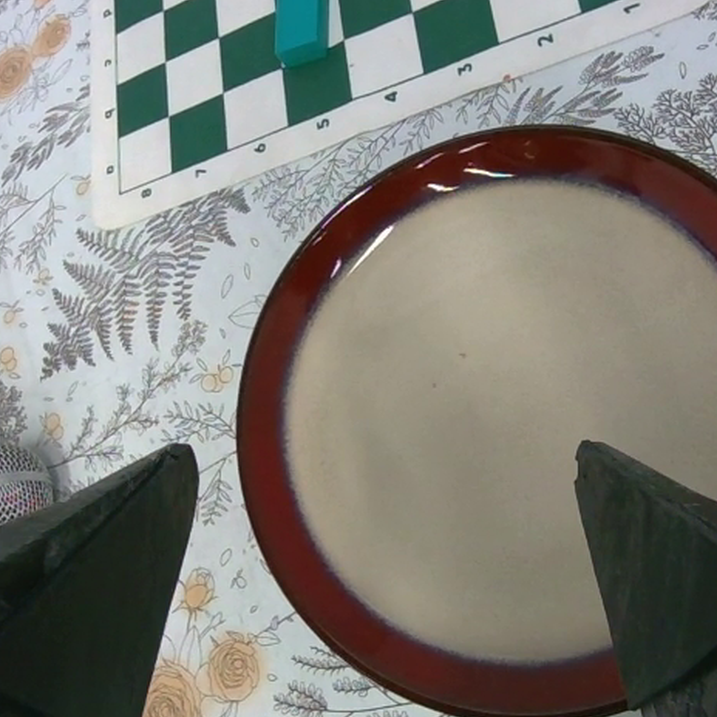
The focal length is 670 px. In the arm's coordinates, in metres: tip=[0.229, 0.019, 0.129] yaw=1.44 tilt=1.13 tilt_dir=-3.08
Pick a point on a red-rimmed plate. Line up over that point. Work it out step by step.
Red-rimmed plate: at (532, 417)
Where the gripper would land: (494, 482)
Error right in the picture ≈ 0.014 m
Error up in the picture ≈ 0.022 m
Picture right, in the arm's axes = (cos(yaw), sin(yaw)) = (cos(1.44), sin(1.44)) = (0.130, 0.991)
Picture up, in the arm's axes = (-sin(yaw), cos(yaw)) = (-0.991, 0.130)
Move = error right × picture right + error up × picture up = 0.014 × (0.130, 0.991) + 0.022 × (-0.991, 0.130) = (-0.020, 0.017) m
Target = tip + move = (0.229, 0.019) + (-0.020, 0.017) = (0.209, 0.036) m
Distance to move = √((-0.020)² + 0.017²) = 0.026 m
Lined up already (within 0.02 m)? 0.026 ≥ 0.02, so no
